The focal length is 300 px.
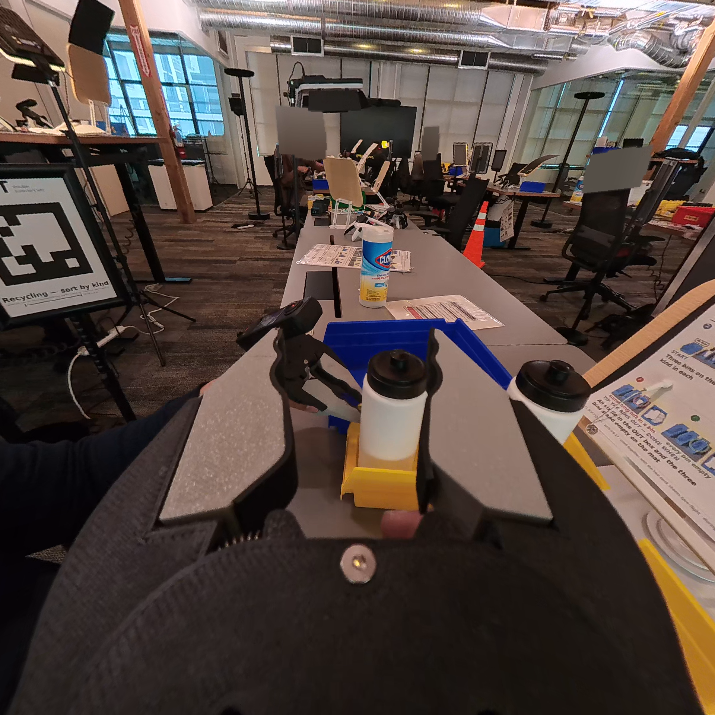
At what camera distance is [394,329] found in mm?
637

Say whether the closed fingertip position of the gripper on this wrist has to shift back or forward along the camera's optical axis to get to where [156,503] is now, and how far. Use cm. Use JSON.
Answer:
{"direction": "back", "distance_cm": 9.1}

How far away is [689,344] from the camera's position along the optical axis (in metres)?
0.336

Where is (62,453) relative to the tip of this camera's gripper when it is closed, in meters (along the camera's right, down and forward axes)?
(-0.374, 0.136, 0.228)

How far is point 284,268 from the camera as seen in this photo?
10.877 feet

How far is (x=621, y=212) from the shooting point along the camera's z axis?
84.91 inches

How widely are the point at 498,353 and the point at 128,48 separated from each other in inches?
300.27

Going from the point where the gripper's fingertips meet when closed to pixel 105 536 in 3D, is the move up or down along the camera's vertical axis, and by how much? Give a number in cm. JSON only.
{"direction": "down", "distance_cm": 4.8}

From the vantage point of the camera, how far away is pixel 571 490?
0.066 meters

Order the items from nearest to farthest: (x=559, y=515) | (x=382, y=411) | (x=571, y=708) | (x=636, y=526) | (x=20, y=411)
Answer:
(x=571, y=708), (x=559, y=515), (x=382, y=411), (x=636, y=526), (x=20, y=411)

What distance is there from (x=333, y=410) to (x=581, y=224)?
3.182 meters

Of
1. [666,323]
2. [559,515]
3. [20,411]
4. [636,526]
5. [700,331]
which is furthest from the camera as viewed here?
[20,411]

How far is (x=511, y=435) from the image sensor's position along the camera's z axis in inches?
3.10

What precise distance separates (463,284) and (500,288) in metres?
0.125

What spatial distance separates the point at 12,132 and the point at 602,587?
2.484 m

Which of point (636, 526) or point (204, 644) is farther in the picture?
point (636, 526)

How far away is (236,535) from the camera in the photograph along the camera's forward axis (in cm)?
6.4

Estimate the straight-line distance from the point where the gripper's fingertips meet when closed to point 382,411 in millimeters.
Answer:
162

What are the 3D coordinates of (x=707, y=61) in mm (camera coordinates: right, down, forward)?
(4703, -3978, 4029)

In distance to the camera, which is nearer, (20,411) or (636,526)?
(636,526)

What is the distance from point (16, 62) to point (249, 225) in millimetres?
3701

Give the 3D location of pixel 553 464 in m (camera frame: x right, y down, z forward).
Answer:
(0.047, 0.025, 0.071)

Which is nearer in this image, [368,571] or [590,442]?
[368,571]

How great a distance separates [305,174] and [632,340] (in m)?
3.937

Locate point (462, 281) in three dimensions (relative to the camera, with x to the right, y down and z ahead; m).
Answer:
(0.385, -0.278, 1.099)

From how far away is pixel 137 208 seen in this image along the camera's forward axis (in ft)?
7.869

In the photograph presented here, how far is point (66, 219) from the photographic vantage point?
650 millimetres
